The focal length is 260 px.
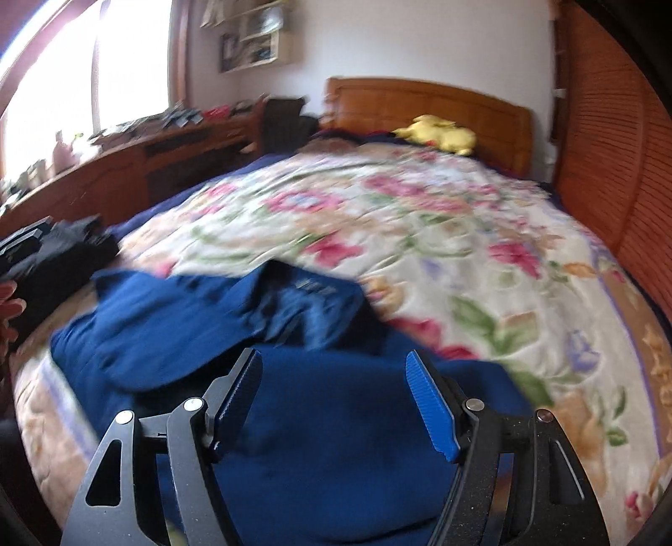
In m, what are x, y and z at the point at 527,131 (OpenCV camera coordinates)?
(1.233, -0.988, 1.068)

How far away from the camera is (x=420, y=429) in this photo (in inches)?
7.30

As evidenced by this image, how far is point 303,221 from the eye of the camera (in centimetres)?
53.7

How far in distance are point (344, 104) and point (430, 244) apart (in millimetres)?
1528

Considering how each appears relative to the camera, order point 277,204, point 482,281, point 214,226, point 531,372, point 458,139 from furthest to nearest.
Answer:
point 458,139, point 277,204, point 214,226, point 482,281, point 531,372

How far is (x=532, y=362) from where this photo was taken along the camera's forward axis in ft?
0.804

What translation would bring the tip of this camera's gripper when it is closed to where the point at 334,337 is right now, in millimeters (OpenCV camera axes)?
(-1, 19, 147)

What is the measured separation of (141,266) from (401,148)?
1.327 metres

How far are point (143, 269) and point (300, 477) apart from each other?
45.4 cm

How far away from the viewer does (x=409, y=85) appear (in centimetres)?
124.7

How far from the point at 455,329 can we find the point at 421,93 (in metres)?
1.644

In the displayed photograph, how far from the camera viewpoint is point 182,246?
45.9cm

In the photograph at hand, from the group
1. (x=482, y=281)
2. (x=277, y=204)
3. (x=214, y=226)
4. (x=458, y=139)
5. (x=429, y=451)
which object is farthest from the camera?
(x=458, y=139)

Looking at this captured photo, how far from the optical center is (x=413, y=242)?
473mm

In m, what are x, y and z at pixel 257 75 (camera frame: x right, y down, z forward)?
(-0.636, -1.745, 1.541)

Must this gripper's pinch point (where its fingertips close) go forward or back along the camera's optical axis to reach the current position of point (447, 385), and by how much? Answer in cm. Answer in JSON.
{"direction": "back", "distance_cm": 4.7}

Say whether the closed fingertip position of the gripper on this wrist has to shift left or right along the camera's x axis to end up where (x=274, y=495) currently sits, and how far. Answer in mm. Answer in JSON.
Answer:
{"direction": "left", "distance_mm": 46}

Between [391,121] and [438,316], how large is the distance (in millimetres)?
1563

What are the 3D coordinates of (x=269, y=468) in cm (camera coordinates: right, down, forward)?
(-5.1, 14.2, 15.9)

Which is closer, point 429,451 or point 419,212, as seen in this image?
point 429,451

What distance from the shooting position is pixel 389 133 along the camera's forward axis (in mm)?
1269

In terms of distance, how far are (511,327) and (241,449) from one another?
1.161ft

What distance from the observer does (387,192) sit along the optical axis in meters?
0.724

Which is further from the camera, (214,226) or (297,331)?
(214,226)

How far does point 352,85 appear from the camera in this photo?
4.490 feet

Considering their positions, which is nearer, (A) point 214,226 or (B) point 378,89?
(A) point 214,226

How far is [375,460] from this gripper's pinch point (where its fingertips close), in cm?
11.0
